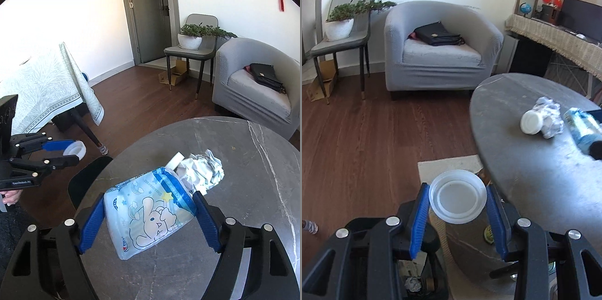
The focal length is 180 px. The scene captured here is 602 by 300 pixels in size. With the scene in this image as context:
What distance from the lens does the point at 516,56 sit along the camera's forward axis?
52.92 inches

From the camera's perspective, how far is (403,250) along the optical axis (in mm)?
63

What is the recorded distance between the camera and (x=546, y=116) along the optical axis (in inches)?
8.15

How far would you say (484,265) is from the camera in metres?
0.42

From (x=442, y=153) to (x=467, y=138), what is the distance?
0.19 metres

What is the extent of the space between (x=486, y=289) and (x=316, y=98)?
5.198 feet

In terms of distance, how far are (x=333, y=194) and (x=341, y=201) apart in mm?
61

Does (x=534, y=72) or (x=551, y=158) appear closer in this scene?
(x=551, y=158)

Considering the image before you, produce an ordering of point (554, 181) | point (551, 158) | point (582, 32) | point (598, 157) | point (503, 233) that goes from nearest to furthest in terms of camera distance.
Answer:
point (503, 233) → point (598, 157) → point (554, 181) → point (551, 158) → point (582, 32)

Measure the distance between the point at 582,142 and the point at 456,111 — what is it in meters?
1.03

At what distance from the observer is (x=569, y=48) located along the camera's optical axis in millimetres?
821

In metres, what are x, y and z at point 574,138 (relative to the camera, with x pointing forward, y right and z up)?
(0.141, 0.119, 0.011)

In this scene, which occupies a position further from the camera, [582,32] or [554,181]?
[582,32]

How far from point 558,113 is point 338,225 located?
763 millimetres

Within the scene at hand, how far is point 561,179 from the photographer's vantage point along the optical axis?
0.568ft

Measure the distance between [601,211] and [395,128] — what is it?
95.7cm

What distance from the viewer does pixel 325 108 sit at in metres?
0.98

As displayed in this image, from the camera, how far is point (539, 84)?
36.6 centimetres

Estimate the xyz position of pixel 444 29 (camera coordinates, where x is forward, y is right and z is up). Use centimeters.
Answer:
(110.2, -6.6, 90.2)

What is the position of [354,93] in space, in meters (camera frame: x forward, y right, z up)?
(1.139, -0.738, 0.418)

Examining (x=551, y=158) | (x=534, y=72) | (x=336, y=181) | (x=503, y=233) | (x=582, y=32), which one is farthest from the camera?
(x=534, y=72)

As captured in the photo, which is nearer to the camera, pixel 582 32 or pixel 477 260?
pixel 477 260

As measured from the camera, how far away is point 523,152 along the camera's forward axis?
0.20 m
